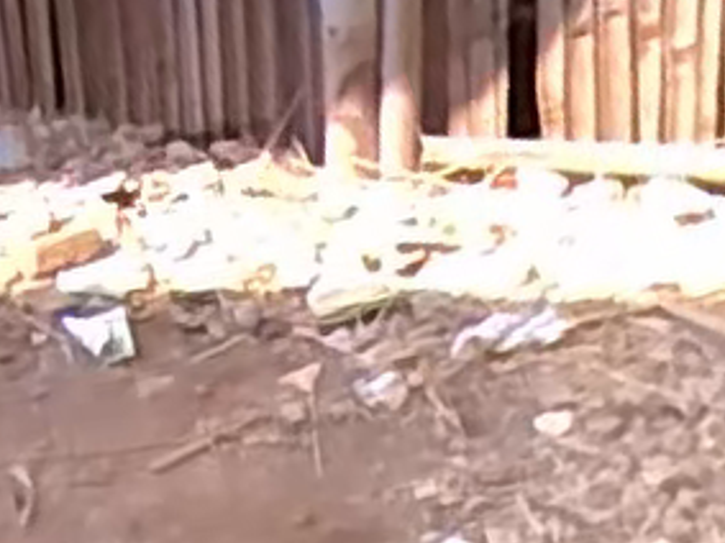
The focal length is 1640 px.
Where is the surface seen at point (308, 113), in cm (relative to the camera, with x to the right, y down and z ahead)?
(-7.4, -21.5, 223.9)

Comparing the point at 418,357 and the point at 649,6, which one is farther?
the point at 649,6

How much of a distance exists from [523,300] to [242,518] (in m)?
0.470

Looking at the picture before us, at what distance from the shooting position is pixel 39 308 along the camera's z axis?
1.932 m

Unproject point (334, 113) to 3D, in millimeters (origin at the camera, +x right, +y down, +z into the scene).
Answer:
(-38, -210, 2192)

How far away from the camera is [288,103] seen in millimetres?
2238

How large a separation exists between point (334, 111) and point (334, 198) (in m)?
0.133

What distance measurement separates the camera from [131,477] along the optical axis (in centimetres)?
162.7

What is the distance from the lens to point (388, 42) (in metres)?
2.143

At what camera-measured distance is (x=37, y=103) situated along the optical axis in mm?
2328

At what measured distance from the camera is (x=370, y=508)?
5.195 ft

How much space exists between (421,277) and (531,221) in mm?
174

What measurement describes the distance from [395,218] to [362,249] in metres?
0.079

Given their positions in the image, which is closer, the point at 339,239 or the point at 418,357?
the point at 418,357

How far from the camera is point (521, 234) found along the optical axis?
6.391 ft

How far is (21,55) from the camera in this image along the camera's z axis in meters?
2.312

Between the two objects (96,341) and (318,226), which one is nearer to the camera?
(96,341)

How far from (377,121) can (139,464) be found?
2.299 ft

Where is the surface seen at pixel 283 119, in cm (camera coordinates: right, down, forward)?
(-10.9, -20.9, 225.2)

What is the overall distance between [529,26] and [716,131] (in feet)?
0.883

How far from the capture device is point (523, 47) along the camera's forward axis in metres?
2.133
